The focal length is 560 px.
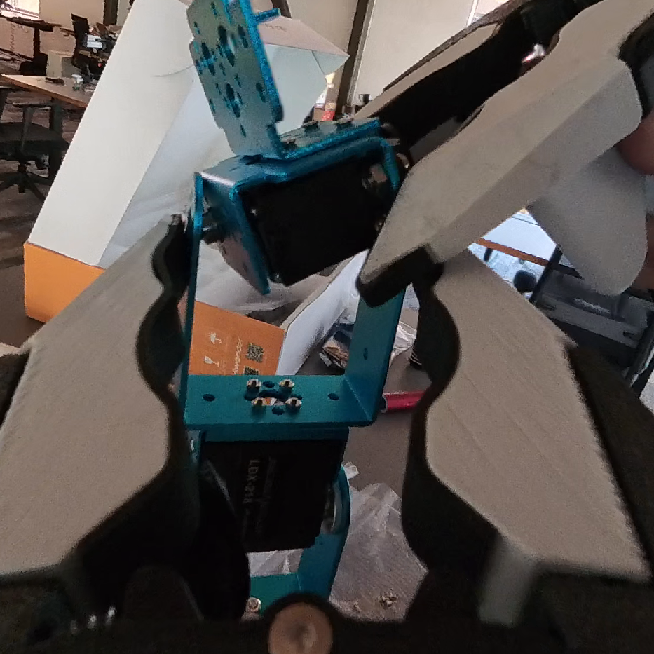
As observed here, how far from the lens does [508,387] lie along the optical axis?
0.086m

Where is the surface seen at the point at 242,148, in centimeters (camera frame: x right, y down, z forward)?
(-2.0, -4.2, 12.6)

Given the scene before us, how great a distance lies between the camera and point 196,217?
0.412 ft

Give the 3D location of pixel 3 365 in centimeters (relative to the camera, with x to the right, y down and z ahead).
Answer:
(-5.0, 0.5, 8.7)

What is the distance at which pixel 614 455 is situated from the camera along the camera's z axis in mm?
77

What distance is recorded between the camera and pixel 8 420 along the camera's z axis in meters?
0.078

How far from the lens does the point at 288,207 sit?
11.2 centimetres

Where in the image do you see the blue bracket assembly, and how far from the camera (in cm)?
(277, 196), 11.1 cm

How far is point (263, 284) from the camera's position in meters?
0.118

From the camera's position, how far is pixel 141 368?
87 mm

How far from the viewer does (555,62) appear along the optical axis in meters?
0.116
